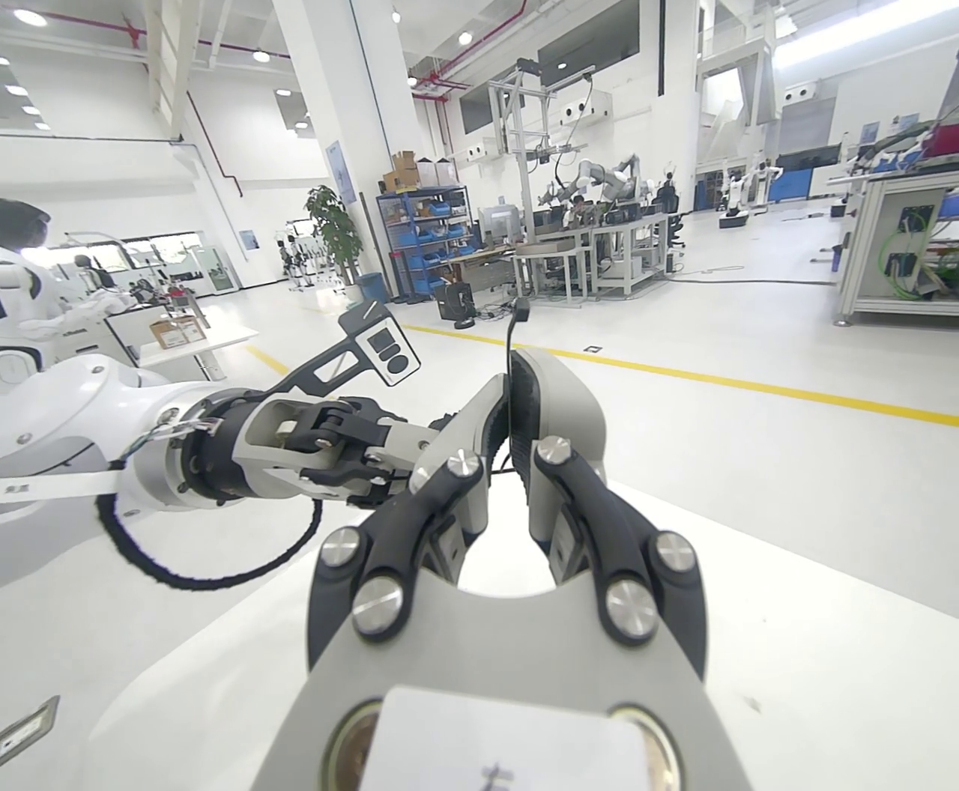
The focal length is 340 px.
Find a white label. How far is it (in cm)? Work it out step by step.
Pixel: (434, 740)
Edge pixels: (374, 738), (642, 738)
Apparent size = 642 − 374 = 268 px
Actual size ≈ 3.6 cm
Depth = focal length × actual size ÷ apparent size = 340 × 3.6 ÷ 268 = 4.6 cm
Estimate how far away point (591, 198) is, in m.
4.026
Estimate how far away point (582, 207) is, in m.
3.945
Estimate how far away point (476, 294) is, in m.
4.762
